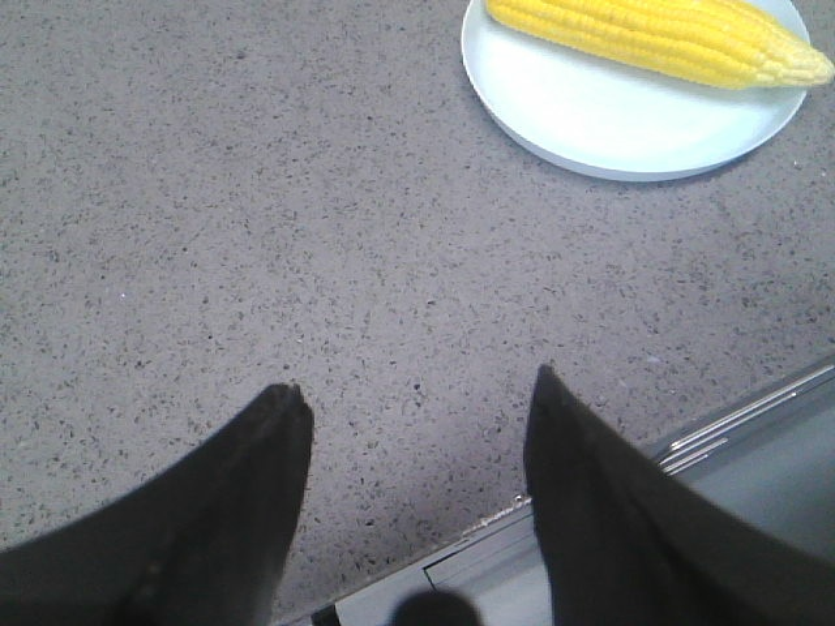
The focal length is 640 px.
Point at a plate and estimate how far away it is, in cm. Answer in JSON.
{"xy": [602, 118], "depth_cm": 34.1}
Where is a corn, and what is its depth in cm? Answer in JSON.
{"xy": [726, 44], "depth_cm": 31.2}
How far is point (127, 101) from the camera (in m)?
0.372
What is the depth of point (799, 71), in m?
0.311
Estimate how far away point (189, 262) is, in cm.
31.8
